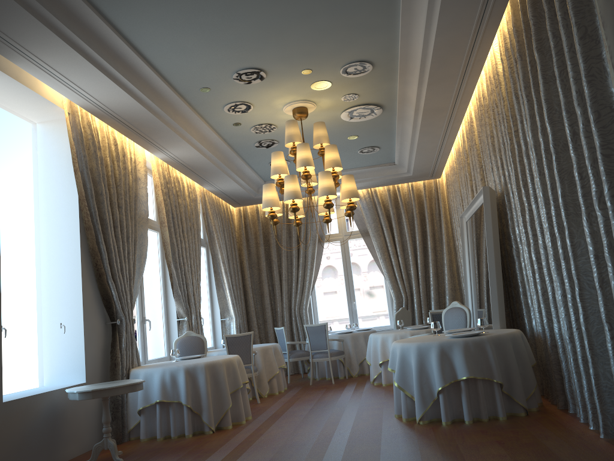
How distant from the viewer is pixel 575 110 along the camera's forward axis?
13.6 feet

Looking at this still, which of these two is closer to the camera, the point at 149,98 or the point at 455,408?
the point at 455,408

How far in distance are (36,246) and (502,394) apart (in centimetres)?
569

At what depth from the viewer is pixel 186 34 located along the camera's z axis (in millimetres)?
5661

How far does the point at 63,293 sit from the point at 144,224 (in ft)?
6.23

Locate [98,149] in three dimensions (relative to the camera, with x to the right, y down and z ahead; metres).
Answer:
(-2.76, -1.06, 7.02)

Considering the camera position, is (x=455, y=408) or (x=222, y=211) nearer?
(x=455, y=408)

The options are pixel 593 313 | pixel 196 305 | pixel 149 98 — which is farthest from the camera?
pixel 196 305

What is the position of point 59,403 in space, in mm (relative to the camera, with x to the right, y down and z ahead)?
(-2654, 1850, 5706)

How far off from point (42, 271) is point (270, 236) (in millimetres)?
6630

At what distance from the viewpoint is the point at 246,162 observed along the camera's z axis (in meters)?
10.4

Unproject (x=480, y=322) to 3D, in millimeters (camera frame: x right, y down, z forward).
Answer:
(1948, 1033, 5969)

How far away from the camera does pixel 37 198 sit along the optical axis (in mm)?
6677

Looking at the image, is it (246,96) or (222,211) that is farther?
(222,211)

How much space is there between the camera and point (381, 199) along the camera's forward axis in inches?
493

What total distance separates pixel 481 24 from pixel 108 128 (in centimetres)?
504

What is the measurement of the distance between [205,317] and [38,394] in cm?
614

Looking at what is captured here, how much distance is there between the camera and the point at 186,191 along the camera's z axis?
33.1 feet

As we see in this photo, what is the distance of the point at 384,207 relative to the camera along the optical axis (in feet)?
41.3

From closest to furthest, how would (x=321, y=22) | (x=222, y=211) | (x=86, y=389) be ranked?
(x=86, y=389)
(x=321, y=22)
(x=222, y=211)

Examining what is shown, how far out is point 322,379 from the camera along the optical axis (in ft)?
34.5

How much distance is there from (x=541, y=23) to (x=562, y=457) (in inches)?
145

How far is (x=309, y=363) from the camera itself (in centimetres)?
1088
